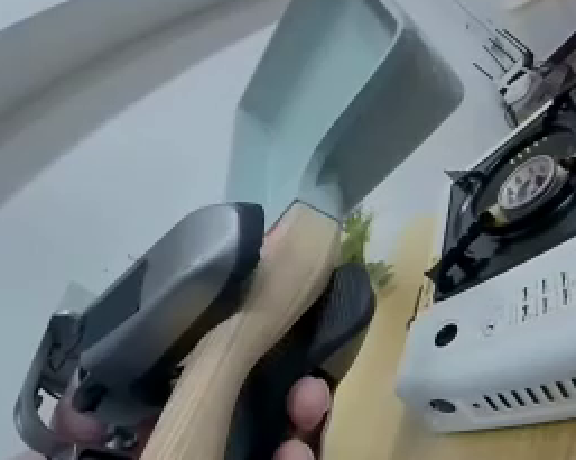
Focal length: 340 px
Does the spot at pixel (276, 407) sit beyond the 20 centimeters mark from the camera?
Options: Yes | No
No
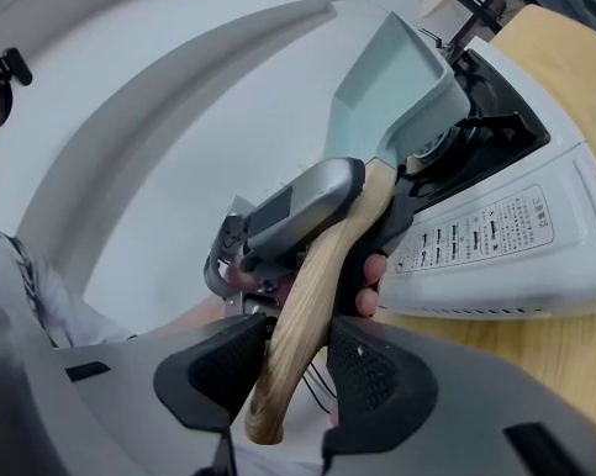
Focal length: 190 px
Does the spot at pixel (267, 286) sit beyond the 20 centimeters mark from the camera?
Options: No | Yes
No
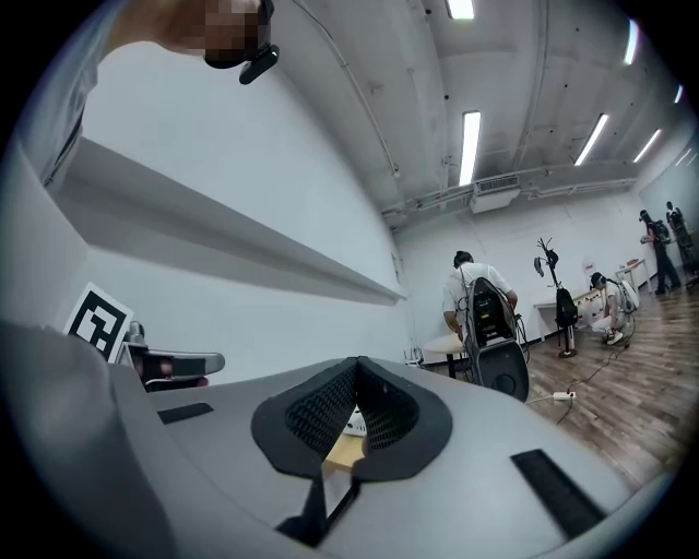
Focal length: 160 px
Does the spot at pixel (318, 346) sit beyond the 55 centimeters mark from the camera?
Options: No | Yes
Yes
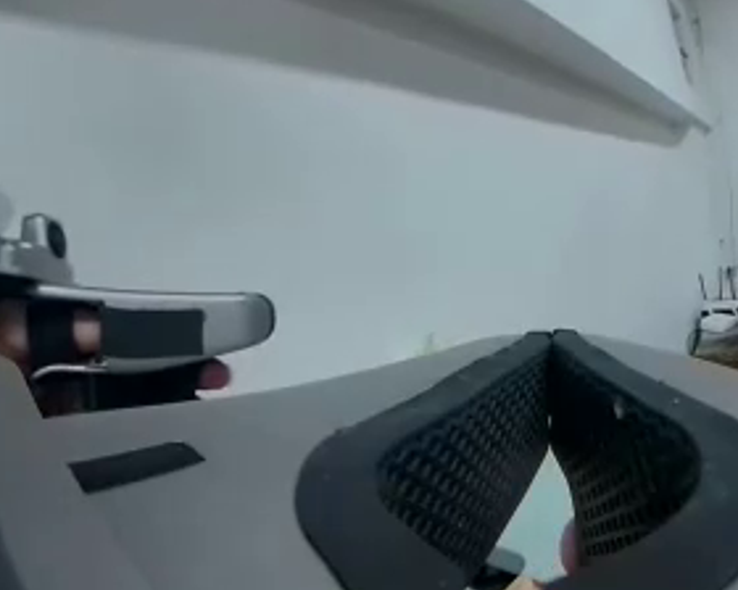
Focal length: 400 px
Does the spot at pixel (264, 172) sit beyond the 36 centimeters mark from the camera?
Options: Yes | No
Yes
